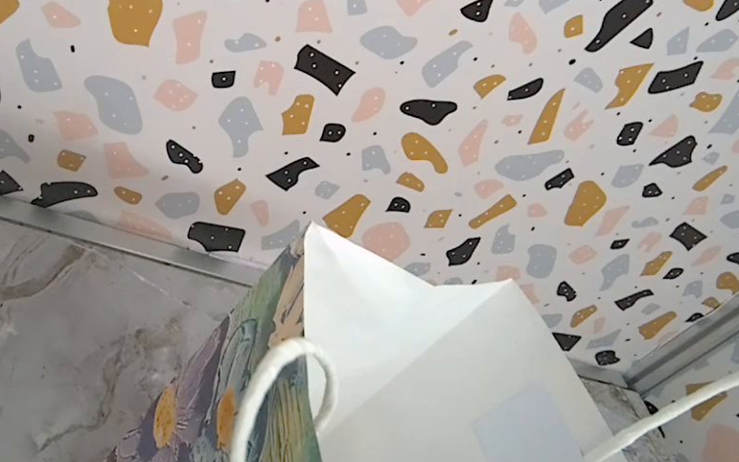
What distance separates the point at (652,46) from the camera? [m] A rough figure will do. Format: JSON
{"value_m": 0.60}
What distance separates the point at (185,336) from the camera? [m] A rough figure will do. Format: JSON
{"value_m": 0.51}
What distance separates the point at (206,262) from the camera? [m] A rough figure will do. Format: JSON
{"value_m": 0.59}
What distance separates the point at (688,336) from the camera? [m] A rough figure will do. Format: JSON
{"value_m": 0.96}
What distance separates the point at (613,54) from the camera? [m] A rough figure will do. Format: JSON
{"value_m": 0.59}
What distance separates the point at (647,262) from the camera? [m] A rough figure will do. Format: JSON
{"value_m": 0.83}
